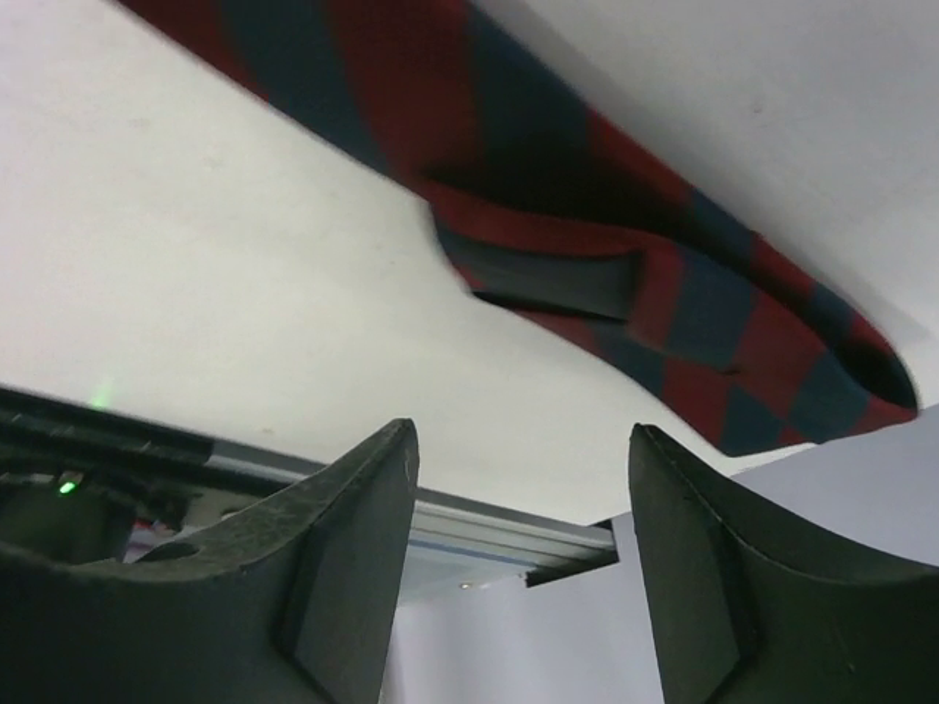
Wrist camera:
**How far is the fabric at (575,228) in front of your fingers, counting only the direction they point?**
It's 1.2 inches.

**The fabric at (575,228) right of the gripper? (Y/N)**
Y

